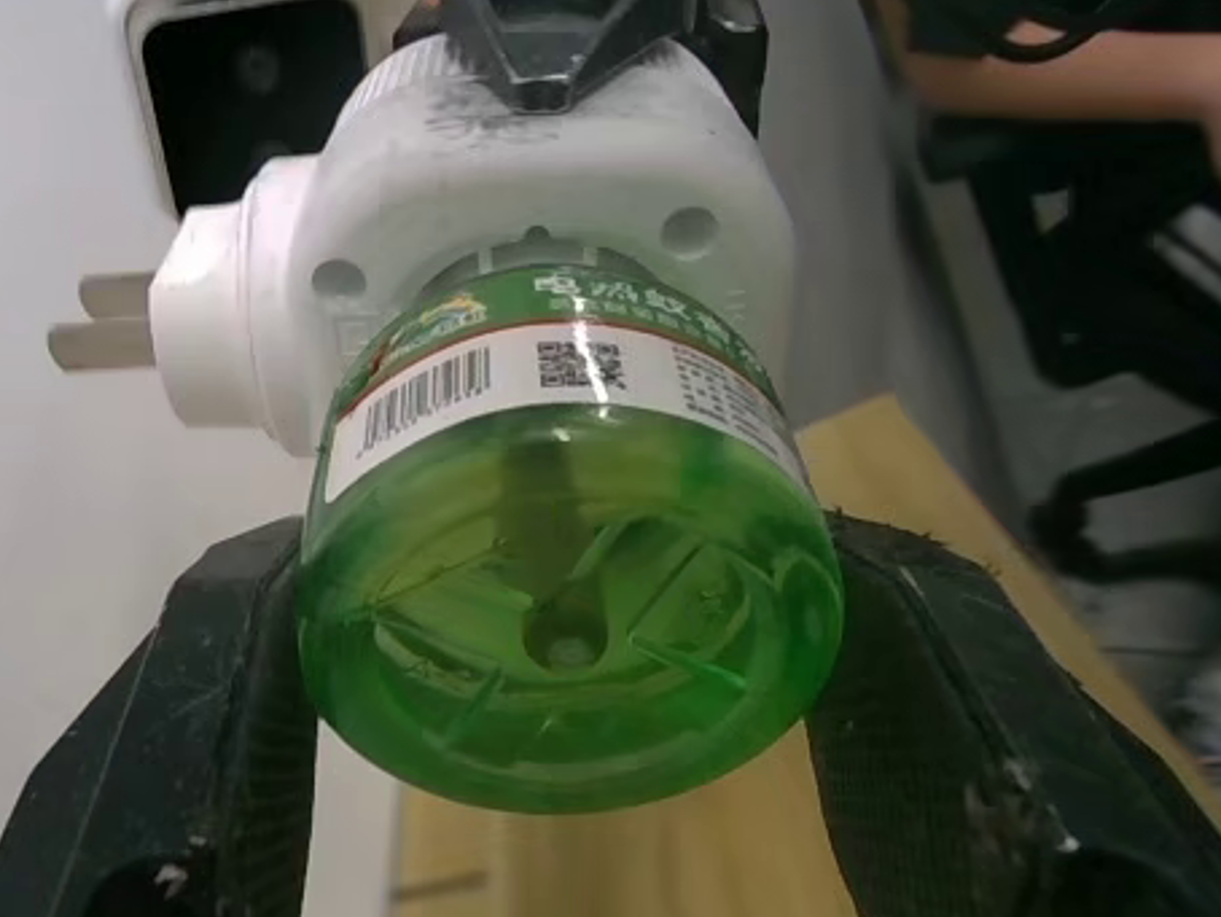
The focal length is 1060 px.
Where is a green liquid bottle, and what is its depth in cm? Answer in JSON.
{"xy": [568, 582], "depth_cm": 7.6}
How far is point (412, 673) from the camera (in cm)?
8.0
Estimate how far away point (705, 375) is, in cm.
7.9
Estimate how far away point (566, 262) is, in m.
0.100
